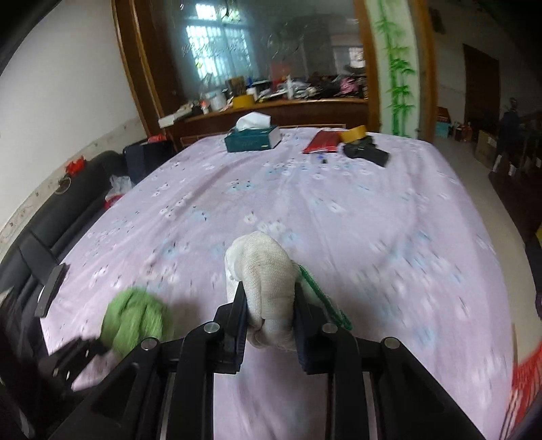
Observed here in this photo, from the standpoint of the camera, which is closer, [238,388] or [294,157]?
[238,388]

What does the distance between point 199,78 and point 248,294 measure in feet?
4.69

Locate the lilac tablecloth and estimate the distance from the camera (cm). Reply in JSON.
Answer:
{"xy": [339, 210], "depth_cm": 30.0}

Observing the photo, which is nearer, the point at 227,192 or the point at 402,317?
the point at 402,317

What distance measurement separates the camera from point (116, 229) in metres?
0.40

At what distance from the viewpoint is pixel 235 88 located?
89.4 cm

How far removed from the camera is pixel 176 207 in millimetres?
373

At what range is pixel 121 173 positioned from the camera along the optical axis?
1076mm

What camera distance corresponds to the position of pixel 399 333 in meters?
0.15

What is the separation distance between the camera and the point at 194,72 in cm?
99.3

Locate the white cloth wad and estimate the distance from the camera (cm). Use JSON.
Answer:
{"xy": [264, 281], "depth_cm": 10.4}

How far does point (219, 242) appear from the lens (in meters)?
0.30

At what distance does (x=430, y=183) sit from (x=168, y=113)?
144.7 cm

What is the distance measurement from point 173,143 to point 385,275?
1.43m

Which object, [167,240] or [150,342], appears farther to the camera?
[167,240]

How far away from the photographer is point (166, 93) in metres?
1.03

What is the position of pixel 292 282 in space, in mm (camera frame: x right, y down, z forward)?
(13, 26, 108)

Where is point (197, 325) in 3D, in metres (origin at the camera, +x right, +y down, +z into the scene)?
(-0.077, 0.100, 0.204)

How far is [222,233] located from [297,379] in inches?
9.03
